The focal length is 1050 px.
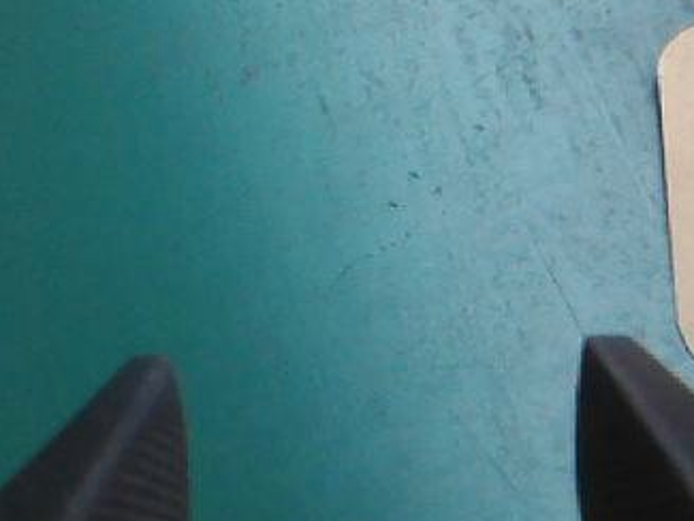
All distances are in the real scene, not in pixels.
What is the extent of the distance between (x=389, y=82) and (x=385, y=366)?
0.108 meters

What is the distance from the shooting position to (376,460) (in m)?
0.344

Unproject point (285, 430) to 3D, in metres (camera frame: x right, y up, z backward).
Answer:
(-0.020, -0.055, -0.352)

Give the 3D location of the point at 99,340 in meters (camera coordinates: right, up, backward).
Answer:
(-0.085, -0.027, -0.372)

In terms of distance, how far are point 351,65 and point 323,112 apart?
0.022 metres

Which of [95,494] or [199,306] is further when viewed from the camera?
[199,306]

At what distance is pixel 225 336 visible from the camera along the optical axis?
36.6cm

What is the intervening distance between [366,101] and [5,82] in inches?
5.72

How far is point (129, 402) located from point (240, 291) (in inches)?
10.45

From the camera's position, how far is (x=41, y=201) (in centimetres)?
39.5

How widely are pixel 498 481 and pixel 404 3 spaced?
7.17 inches

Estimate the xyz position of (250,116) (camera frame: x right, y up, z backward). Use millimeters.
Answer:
(-36, 54, -395)

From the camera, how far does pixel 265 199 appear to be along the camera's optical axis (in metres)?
0.381

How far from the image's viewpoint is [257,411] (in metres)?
0.355

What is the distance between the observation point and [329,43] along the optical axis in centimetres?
40.1

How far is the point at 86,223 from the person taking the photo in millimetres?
389

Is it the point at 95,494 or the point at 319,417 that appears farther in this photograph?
the point at 319,417

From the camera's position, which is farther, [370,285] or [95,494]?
[370,285]

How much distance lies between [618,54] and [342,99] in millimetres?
103

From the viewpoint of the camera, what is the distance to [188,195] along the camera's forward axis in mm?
386

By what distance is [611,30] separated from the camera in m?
0.384

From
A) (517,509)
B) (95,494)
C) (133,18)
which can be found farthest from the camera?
(133,18)

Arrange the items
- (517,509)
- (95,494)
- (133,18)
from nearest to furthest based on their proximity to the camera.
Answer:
(95,494) → (517,509) → (133,18)
